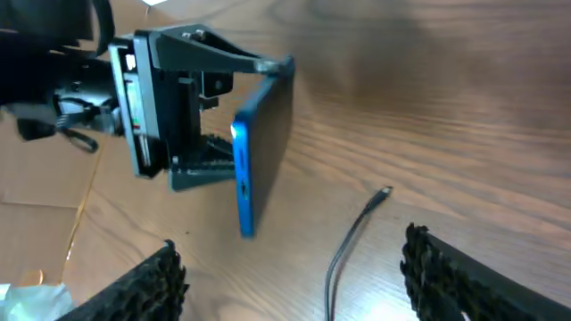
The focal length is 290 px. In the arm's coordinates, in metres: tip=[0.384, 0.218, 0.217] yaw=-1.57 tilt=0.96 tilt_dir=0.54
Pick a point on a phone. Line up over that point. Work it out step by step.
Phone: at (262, 119)
Where the gripper would land: (428, 265)
Error right in the image ~ -0.024 m
Error up in the image ~ 0.068 m
Image right, in the arm's axes = (cos(yaw), sin(yaw)) = (cos(-1.57), sin(-1.57)) = (0.001, -1.000)
Image up, in the arm's axes = (-sin(yaw), cos(yaw)) = (1.000, 0.001)
Move = error right * image right + error up * image up = -0.024 * (0.001, -1.000) + 0.068 * (1.000, 0.001) = (0.068, 0.024) m
New position = tip + move = (0.384, 0.218) + (0.068, 0.024) = (0.452, 0.242) m
Length of the move = sqrt(0.068**2 + 0.024**2) = 0.072 m
Lined up to begin with (within 0.02 m)? 0.072 >= 0.02, so no
